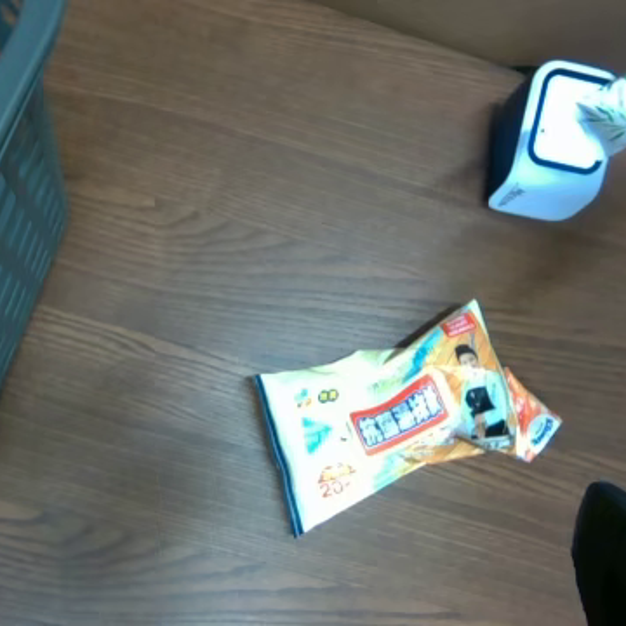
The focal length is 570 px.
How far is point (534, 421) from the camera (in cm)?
49.5
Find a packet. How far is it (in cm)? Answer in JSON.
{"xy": [379, 414], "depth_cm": 47.1}
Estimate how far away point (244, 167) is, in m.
0.538
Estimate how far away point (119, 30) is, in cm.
54.6
